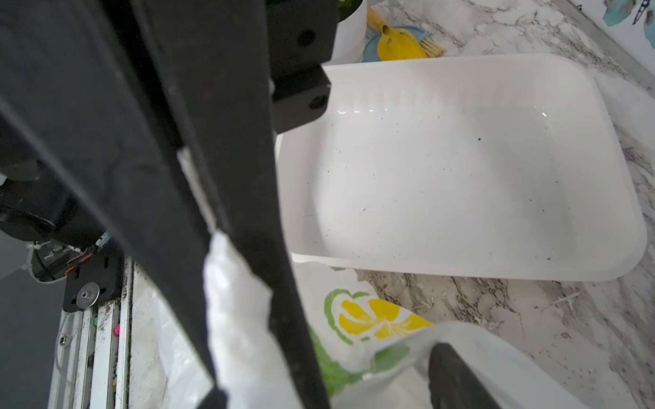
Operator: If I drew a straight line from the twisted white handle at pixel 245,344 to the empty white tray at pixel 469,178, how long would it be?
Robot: 37.6 cm
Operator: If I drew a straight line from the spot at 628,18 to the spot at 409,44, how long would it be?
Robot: 30.3 cm
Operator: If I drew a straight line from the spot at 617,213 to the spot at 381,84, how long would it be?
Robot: 28.0 cm
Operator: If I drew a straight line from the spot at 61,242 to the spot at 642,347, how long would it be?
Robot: 63.7 cm
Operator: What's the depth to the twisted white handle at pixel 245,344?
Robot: 5.8 cm
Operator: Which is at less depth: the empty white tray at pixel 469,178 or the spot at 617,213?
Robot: the spot at 617,213
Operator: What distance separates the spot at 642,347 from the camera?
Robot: 28.9 cm
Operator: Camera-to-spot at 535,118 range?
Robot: 39.0 cm
